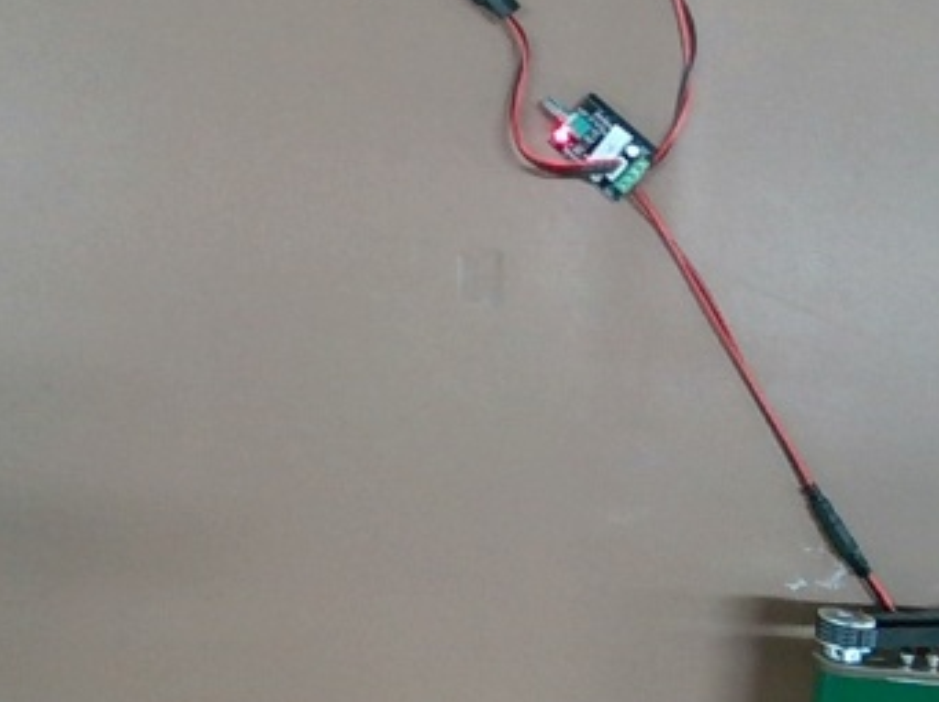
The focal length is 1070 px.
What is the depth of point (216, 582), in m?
0.576
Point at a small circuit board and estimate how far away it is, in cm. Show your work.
Location: (593, 130)
Edge pixels: (558, 103), (640, 181)
Span in the image = √((640 − 558)² + (181 − 103)²) = 113 px
Real span ≈ 6.0 cm
Depth = focal length × real span / span in the image = 1070 × 6.0 / 113 = 56.8 cm
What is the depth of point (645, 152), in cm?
56.6
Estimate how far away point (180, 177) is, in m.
0.562
